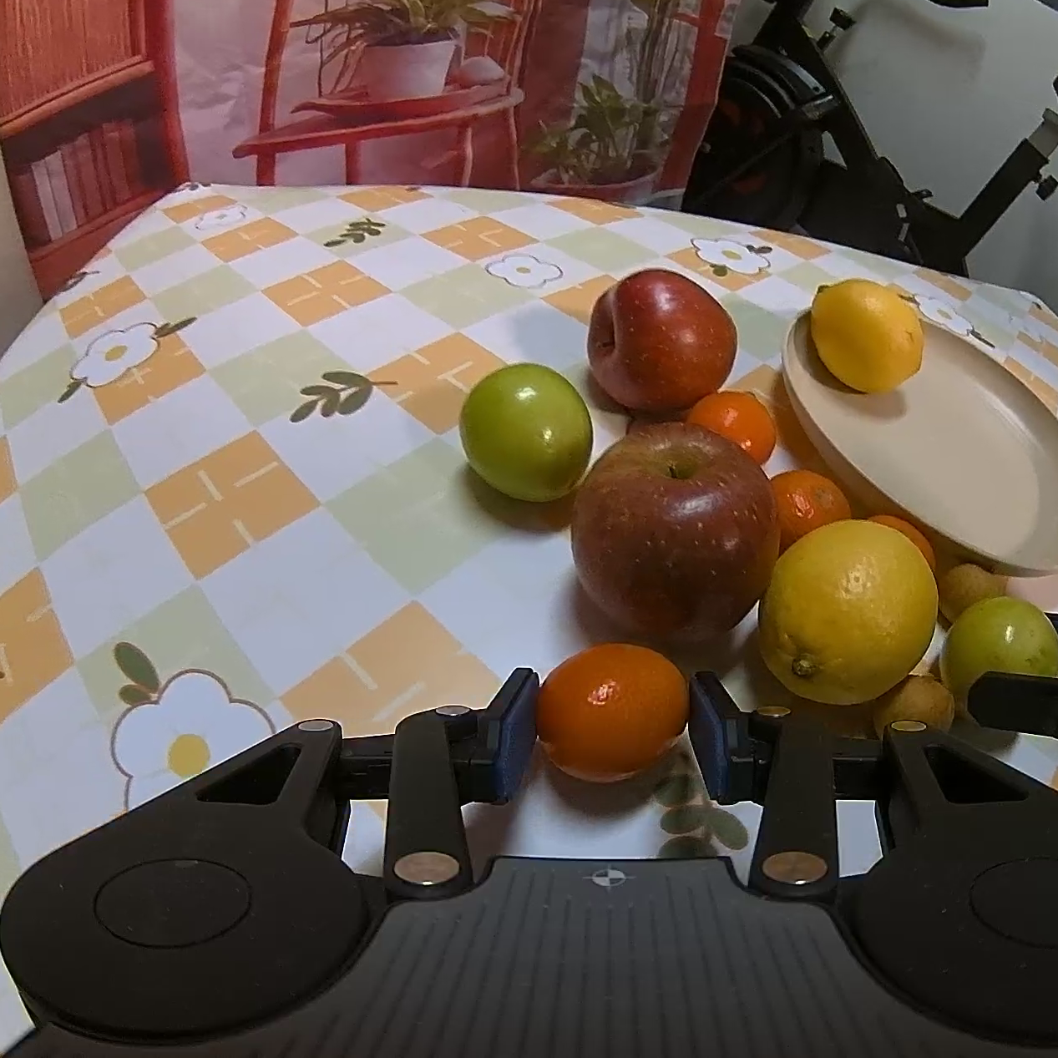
<question>Would lifting the yellow lemon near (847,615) straight up in the picture leave it on the right side of the image?</question>
<answer>yes</answer>
<question>Which side of the frame, right or left, holds the yellow lemon?</question>
<answer>right</answer>
<question>Does the beige plate near (959,449) appear somewhere other than right of the photo's centre?</question>
<answer>no</answer>
<question>Looking at a transparency of this image from the side where it reads correctly, is the beige plate near (959,449) to the right or left?</question>
<answer>right</answer>
